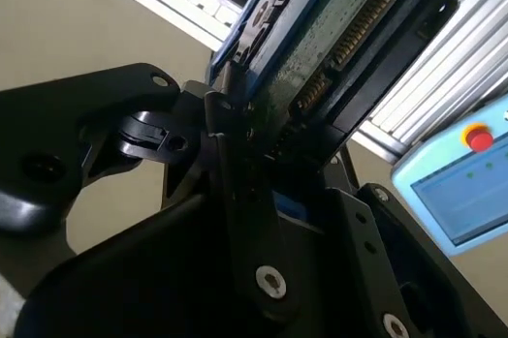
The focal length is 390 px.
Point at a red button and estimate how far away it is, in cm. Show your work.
Location: (478, 138)
Opposite edges: (469, 146), (490, 132)
Size in pixels = sqrt((490 - 469)**2 + (146 - 132)**2) = 25 px
Actual size ~ 3.0 cm
Distance = focal length * actual size / size in pixels = 390 * 3.0 / 25 = 46.8 cm
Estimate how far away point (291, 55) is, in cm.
12.6
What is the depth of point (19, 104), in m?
0.079
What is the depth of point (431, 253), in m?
0.099
